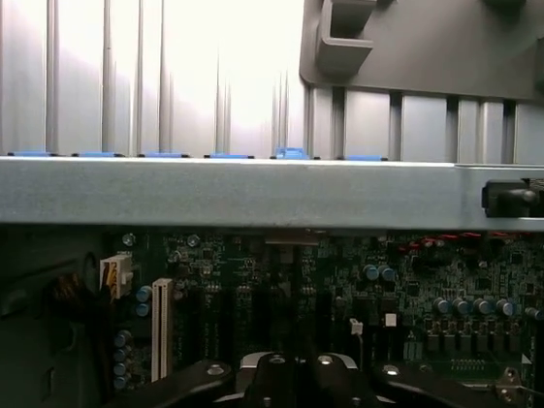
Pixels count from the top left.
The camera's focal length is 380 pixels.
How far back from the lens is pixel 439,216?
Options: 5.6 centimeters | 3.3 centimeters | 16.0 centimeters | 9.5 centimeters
9.5 centimeters

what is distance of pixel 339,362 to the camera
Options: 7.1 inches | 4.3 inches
4.3 inches

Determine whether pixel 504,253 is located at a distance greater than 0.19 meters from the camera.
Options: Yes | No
Yes

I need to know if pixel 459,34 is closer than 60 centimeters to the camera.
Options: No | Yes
Yes

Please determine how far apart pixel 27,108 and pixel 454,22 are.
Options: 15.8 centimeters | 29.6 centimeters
29.6 centimeters

